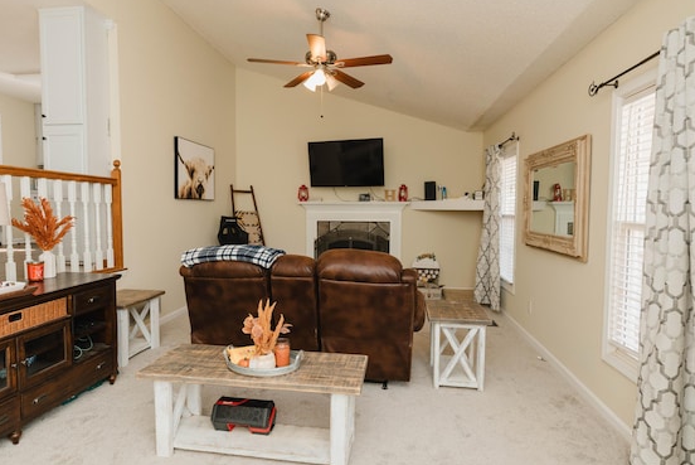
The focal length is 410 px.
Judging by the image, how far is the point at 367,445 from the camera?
7.23 feet

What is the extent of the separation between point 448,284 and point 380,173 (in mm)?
1990

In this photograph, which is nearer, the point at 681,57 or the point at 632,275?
the point at 681,57

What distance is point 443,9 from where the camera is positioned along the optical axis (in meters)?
2.87

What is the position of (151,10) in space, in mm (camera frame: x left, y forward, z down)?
(2016, 4169, -2278)

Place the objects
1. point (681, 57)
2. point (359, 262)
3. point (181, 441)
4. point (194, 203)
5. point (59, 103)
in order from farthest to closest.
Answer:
1. point (194, 203)
2. point (59, 103)
3. point (359, 262)
4. point (181, 441)
5. point (681, 57)

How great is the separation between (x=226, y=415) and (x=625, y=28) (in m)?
3.14

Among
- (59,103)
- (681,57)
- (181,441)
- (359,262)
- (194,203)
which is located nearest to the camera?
(681,57)

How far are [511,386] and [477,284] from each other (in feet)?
8.36

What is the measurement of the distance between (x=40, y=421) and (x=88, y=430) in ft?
1.10

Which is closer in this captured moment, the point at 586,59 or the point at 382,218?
the point at 586,59

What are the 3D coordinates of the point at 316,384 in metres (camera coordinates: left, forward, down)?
(0.14, 1.84, 0.68)

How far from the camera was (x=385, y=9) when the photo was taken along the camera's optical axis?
10.4ft

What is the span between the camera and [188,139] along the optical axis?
496 cm

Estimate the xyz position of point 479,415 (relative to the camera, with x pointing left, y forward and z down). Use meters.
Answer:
(-0.81, 2.57, 1.13)

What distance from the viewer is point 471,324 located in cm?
286

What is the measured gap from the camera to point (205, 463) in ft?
6.61

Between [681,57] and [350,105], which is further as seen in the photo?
[350,105]

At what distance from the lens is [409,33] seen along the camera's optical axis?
3.43m

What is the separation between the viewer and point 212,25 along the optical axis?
4.80m

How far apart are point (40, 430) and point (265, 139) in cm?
499

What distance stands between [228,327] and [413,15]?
105 inches

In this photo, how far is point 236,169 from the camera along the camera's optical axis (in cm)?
654
